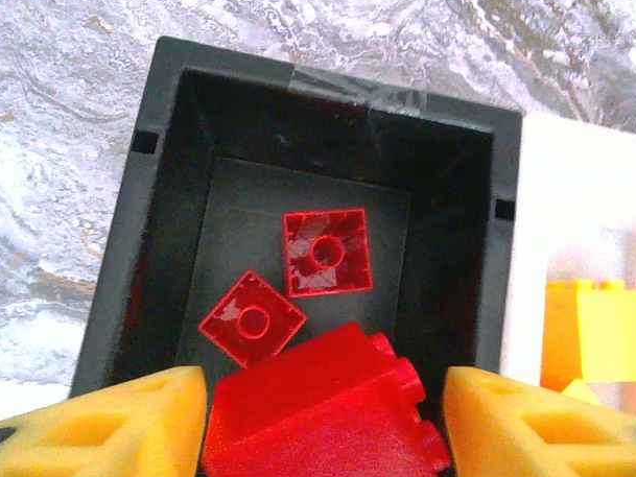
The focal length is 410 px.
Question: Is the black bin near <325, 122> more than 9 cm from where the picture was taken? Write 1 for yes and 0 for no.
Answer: 1

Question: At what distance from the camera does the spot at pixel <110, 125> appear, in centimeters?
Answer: 19.6 cm

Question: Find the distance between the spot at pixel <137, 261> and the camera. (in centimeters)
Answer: 11.5 cm

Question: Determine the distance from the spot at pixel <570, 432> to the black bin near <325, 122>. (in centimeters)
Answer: 11.1 cm

